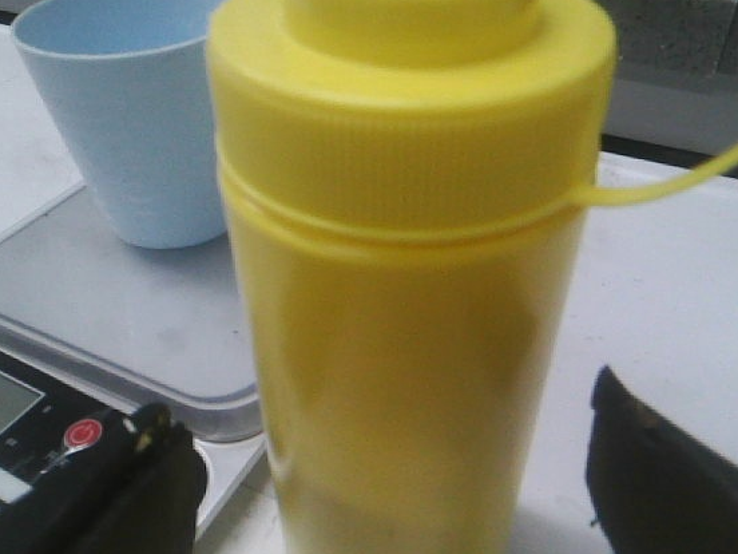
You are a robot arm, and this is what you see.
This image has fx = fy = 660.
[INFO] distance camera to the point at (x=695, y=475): 0.084 m.
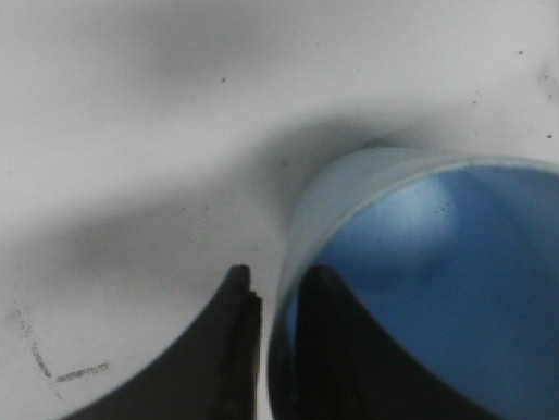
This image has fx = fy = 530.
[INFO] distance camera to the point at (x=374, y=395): 0.073 m.
